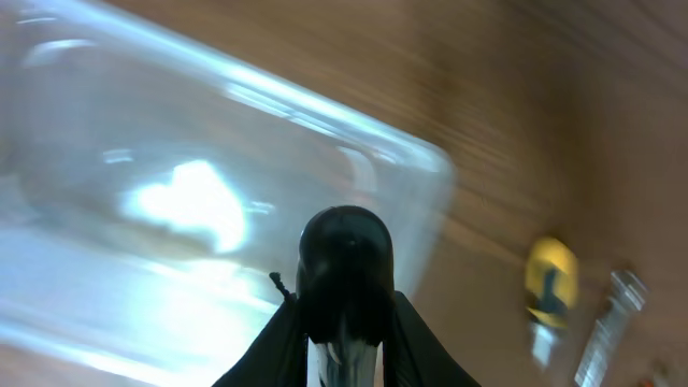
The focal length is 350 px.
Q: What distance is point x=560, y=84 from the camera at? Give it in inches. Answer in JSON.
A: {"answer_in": 11.4}
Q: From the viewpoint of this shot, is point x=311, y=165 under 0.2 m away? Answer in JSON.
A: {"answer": false}
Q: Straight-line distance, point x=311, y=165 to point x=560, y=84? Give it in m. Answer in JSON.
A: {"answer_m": 0.219}
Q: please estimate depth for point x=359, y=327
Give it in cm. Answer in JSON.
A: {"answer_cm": 7.9}
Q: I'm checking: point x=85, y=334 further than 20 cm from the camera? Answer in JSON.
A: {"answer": true}
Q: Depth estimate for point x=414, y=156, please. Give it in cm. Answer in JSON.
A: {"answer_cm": 29.1}
